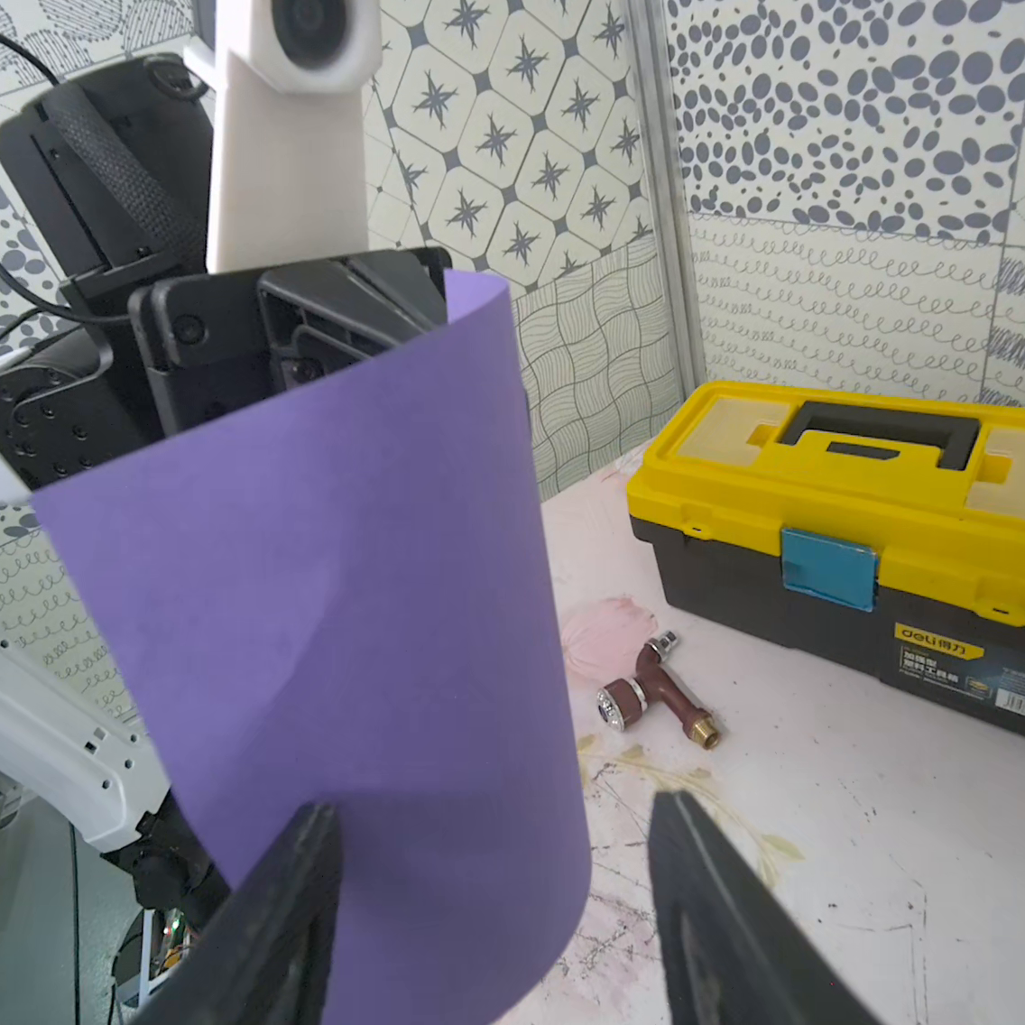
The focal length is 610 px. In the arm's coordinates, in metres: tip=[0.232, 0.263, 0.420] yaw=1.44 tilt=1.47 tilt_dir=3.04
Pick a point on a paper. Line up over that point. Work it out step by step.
Paper: pixel (345, 590)
Going straight down, the gripper lands at: (527, 909)
Offset right in the picture ~ -0.012 m
Offset up in the picture ~ 0.012 m
Picture right, in the arm's axes = (cos(yaw), sin(yaw)) = (cos(1.44), sin(1.44)) = (0.130, 0.991)
Picture up, in the arm's axes = (-sin(yaw), cos(yaw)) = (-0.991, 0.130)
Move = offset right * picture right + offset up * picture up = -0.012 * (0.130, 0.991) + 0.012 * (-0.991, 0.130) = (-0.013, -0.010) m
New position = tip + move = (0.232, 0.263) + (-0.013, -0.010) = (0.219, 0.253) m
Distance to move = sqrt((-0.013)**2 + (-0.010)**2) = 0.016 m
Lined up already (within 0.02 m)? 0.016 < 0.02, so yes
